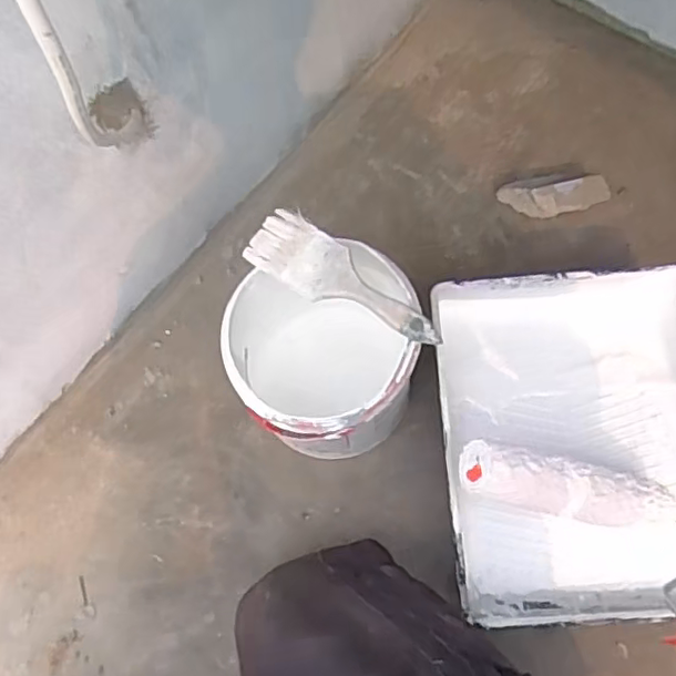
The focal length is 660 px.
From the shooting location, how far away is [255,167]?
807mm

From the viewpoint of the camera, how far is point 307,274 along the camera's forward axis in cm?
59.6

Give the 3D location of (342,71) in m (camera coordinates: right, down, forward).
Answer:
(0.006, -0.342, 0.853)

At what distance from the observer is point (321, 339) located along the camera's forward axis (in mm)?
740

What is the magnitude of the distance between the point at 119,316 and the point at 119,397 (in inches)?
3.68

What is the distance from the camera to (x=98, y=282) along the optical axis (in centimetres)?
69.0

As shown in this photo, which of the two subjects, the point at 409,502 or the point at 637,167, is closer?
the point at 409,502

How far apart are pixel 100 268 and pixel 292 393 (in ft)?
0.80

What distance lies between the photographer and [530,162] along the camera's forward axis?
0.84 m

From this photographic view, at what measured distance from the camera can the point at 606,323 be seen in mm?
716

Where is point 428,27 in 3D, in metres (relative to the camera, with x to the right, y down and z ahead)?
(0.123, -0.425, 0.909)

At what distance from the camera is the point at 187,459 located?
0.74m

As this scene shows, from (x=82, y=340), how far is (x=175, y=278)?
0.14 metres

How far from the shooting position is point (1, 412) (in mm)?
679

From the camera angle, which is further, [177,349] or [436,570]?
[177,349]

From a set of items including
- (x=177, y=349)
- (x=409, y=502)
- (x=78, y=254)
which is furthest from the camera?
(x=177, y=349)

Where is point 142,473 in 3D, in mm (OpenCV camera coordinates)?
(-216, 150, 735)

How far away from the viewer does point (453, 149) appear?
0.86 metres

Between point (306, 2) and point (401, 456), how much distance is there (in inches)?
19.96

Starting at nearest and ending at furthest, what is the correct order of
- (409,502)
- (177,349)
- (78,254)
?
(78,254) → (409,502) → (177,349)

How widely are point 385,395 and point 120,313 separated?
34.8 cm

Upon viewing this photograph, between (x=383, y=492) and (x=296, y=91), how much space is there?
0.47m

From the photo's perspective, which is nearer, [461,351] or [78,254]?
[78,254]
